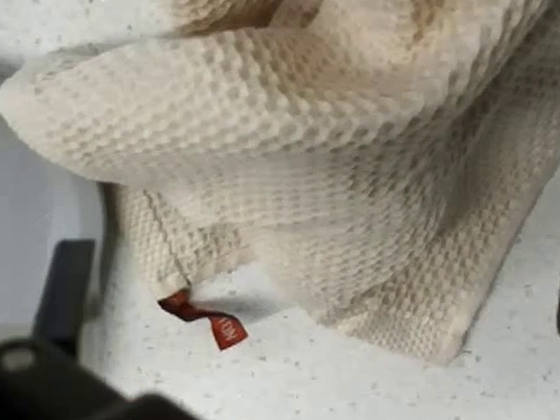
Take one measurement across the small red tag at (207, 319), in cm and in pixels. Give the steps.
Real span ~ 3.3 cm
Opposite edges: (173, 295), (239, 341)
Apparent span = sqrt((239 - 173)**2 + (341 - 295)**2) = 80 px
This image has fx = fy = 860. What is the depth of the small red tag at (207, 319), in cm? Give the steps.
Distance = focal length * real span / apparent span = 860 * 3.3 / 80 = 35.5 cm
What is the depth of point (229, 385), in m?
0.366
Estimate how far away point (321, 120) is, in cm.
21.4
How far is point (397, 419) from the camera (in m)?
0.374
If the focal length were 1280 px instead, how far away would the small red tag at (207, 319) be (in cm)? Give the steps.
Distance = focal length * real span / apparent span = 1280 * 3.3 / 80 = 52.8 cm
